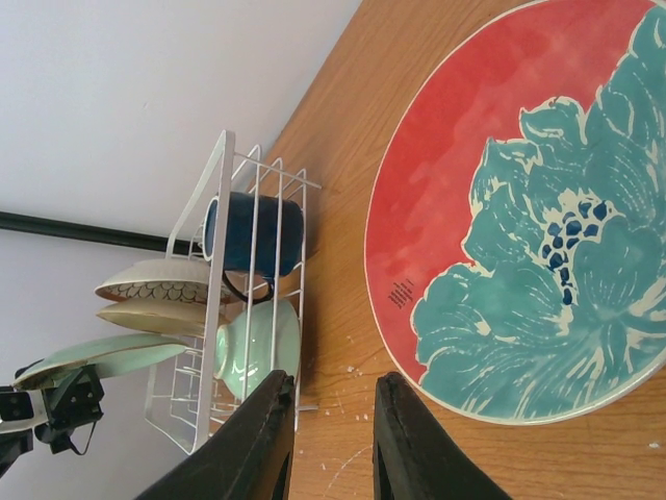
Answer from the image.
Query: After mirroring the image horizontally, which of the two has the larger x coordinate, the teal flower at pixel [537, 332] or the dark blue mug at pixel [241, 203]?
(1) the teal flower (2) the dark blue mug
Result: 2
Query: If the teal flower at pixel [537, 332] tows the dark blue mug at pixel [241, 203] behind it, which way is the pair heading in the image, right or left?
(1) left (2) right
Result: 2
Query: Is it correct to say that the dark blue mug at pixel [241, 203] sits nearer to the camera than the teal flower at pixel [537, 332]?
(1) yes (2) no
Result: 2
